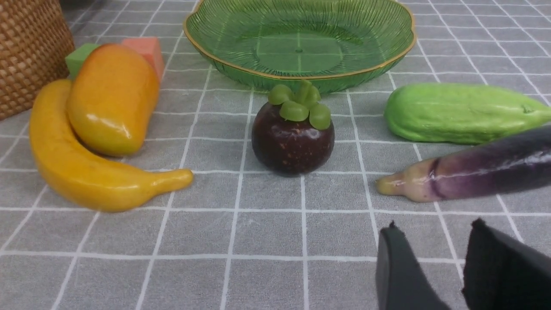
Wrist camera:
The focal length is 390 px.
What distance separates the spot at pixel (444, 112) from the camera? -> 30.7 cm
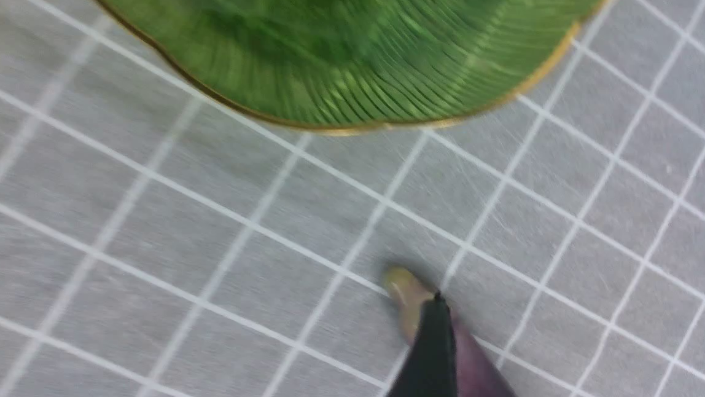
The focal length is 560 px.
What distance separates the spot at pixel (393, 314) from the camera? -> 26.1 cm
